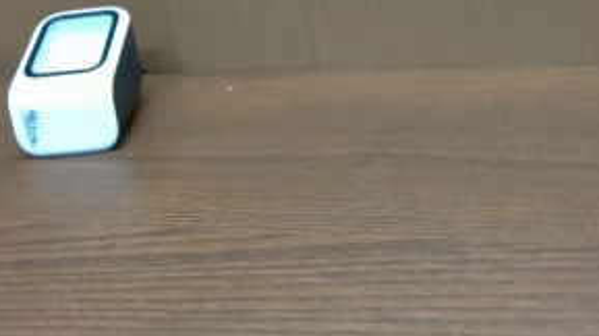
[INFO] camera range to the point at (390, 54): 625 mm.
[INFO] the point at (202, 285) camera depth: 401 mm.
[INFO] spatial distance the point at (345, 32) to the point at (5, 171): 320 mm.
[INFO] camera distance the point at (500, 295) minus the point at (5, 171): -194 mm.
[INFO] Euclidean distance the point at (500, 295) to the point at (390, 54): 317 mm.
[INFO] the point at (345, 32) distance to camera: 626 mm.
